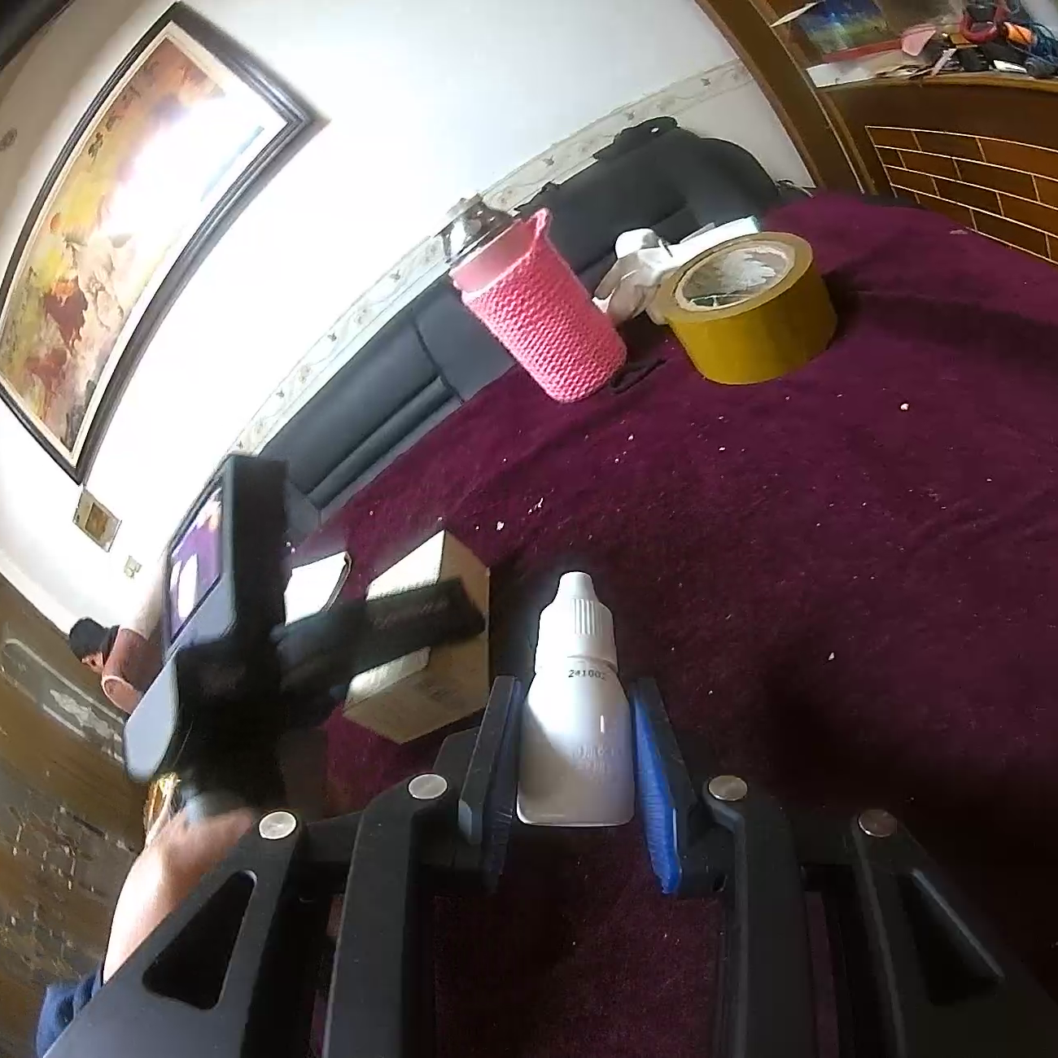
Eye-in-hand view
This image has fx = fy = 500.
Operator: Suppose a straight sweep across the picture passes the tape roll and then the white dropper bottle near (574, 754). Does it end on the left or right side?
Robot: left
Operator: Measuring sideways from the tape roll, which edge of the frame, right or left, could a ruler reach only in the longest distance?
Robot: left
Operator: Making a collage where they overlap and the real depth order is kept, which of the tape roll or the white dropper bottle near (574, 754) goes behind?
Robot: the tape roll
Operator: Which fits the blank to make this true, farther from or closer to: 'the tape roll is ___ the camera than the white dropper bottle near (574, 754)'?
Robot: farther from
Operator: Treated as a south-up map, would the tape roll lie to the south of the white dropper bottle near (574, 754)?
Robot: yes
